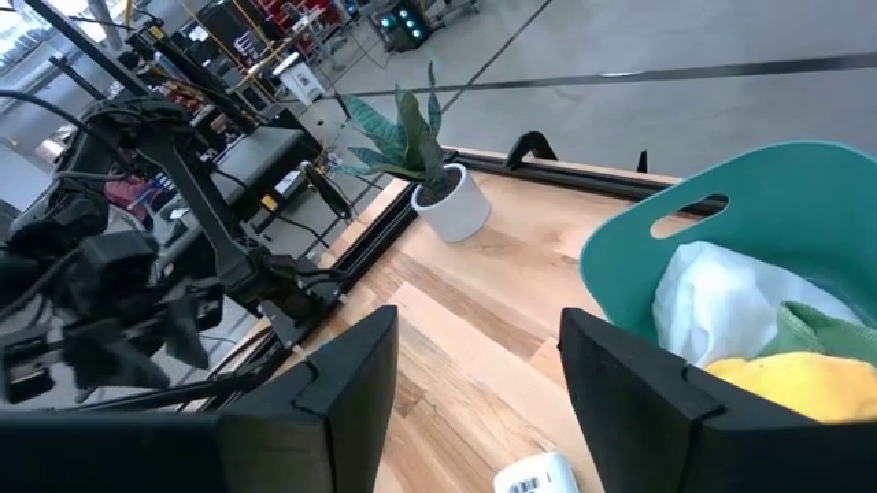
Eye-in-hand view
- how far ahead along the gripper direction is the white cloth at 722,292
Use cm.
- ~18.5 cm
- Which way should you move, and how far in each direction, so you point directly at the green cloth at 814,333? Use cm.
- right: 20.8 cm, then down: 8.0 cm
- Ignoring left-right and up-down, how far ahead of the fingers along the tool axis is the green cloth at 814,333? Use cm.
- ~12.8 cm
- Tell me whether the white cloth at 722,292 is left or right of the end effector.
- right
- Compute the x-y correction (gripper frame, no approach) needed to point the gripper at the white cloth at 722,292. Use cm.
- right: 18.8 cm, then down: 8.2 cm
